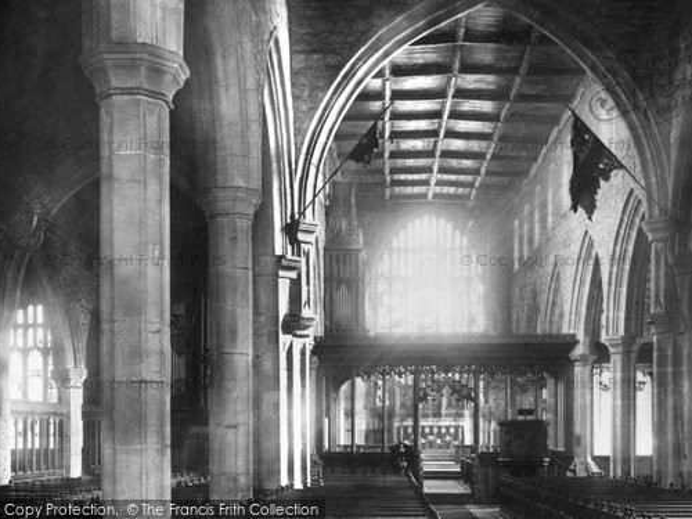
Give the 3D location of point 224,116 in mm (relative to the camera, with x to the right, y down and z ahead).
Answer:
(-1468, -1729, 13666)

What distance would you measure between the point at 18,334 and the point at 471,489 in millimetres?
11978

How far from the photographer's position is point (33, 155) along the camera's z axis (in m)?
19.1

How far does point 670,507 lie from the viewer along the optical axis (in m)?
13.3

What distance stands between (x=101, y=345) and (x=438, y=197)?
33817 millimetres

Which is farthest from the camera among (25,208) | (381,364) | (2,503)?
(381,364)

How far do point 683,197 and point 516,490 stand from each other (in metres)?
6.22

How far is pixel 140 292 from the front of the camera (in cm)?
875

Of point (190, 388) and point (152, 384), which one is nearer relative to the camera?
point (152, 384)

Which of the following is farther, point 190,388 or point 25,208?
point 190,388

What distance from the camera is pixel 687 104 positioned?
19.4m

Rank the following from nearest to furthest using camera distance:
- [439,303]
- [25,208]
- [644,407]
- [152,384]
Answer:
[152,384]
[25,208]
[644,407]
[439,303]

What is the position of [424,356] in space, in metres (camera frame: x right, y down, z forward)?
(2.07, 2.56, 29.74)

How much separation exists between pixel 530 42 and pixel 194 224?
27.2ft

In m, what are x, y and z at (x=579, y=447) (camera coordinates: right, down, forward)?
(6.19, 5.00, 29.76)

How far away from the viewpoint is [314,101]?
19.9 meters

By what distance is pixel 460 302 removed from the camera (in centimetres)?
4400

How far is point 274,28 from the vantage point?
1639 centimetres

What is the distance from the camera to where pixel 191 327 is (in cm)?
2492

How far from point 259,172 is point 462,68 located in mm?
13635

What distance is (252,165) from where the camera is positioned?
1369 cm

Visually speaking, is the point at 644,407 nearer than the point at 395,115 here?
No

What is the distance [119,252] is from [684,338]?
13892 mm
